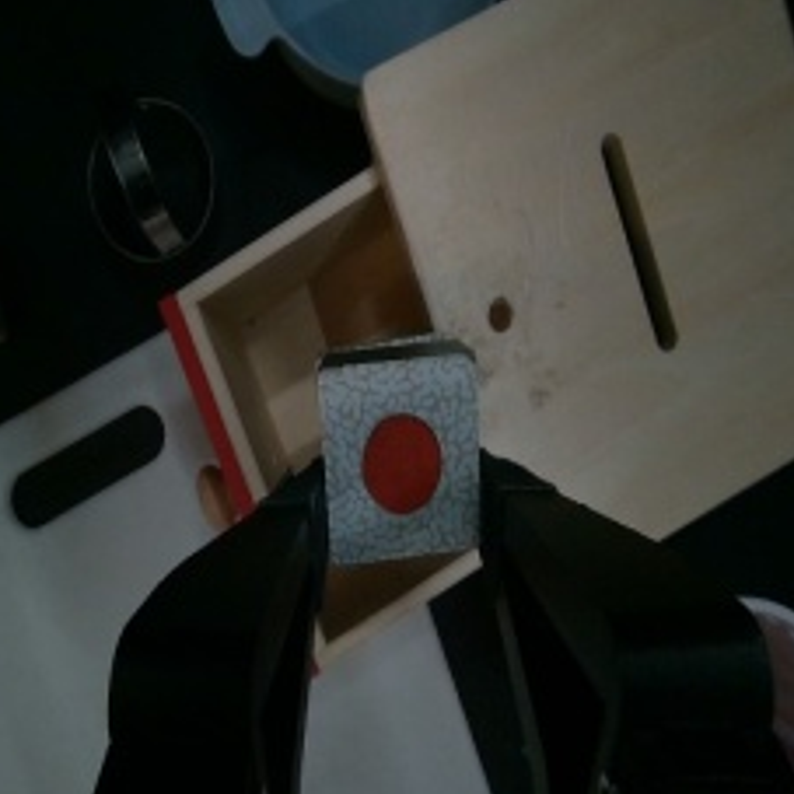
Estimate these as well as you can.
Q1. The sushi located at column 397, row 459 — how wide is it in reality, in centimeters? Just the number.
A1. 3.7

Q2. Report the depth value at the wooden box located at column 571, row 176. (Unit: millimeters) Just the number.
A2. 189

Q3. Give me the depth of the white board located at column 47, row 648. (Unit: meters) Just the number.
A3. 0.282

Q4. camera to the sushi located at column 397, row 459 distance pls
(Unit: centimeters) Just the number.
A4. 13.0

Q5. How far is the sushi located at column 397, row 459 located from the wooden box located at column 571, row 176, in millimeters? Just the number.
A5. 112

